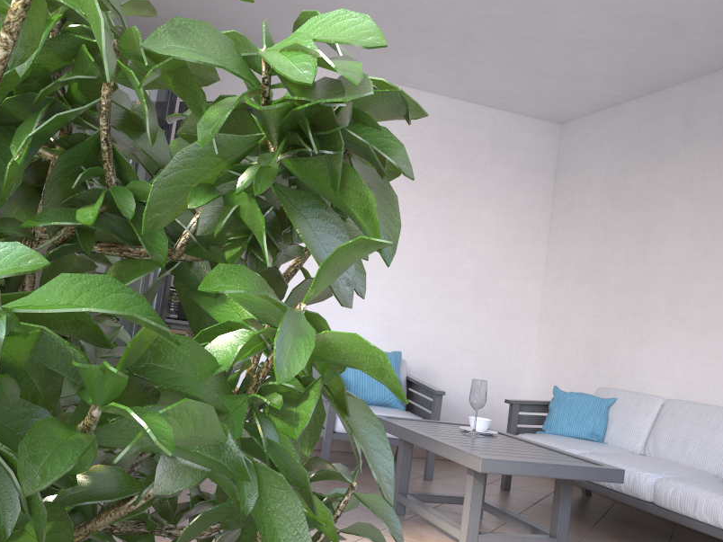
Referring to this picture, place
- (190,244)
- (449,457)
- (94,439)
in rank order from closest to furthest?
(94,439) → (190,244) → (449,457)

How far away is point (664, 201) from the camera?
5.50 meters

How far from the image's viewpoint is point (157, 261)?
13.2 inches

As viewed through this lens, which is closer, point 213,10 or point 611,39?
point 611,39

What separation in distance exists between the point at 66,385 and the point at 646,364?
18.1 ft

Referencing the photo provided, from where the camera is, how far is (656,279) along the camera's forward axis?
5.47 m

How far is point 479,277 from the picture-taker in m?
6.53

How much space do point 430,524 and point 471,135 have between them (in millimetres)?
3492

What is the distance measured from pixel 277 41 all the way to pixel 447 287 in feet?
7.61

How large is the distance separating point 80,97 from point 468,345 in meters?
6.25

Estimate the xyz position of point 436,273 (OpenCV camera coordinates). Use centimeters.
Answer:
(60, 2, 640)

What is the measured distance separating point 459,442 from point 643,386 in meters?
2.25

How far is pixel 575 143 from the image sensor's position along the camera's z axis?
6.60m

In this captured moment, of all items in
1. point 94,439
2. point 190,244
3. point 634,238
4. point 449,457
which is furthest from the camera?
point 634,238

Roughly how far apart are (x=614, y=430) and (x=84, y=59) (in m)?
5.27

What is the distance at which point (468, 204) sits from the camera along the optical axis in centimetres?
651

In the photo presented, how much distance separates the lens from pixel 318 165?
12.0 inches

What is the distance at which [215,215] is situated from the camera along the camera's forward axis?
331 millimetres

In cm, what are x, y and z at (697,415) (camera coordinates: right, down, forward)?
(194, 84, 466)

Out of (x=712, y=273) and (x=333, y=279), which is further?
(x=712, y=273)

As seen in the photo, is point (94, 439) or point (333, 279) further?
point (333, 279)

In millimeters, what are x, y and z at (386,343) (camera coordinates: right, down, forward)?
(192, 567, 6229)

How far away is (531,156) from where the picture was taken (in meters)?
6.73
